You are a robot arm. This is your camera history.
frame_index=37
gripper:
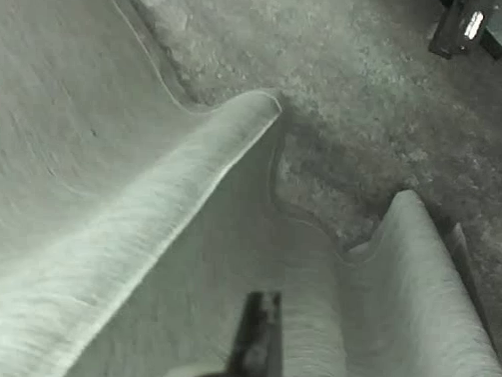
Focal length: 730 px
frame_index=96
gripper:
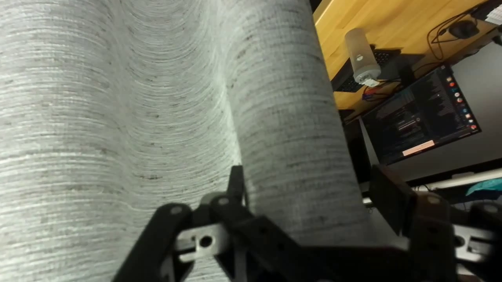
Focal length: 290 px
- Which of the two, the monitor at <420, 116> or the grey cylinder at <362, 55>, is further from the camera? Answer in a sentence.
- The monitor is the farther one.
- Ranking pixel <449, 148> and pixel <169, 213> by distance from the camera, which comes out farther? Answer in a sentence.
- Pixel <449, 148> sits farther back.
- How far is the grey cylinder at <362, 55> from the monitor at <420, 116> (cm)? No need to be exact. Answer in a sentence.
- It comes to 44 cm.
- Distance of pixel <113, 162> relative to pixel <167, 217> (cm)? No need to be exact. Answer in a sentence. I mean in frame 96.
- They're about 9 cm apart.
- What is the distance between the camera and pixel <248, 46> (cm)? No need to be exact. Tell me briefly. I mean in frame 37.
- Somewhere near 155 cm.
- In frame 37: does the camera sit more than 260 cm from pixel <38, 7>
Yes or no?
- No
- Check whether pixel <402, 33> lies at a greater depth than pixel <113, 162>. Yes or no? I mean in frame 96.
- Yes
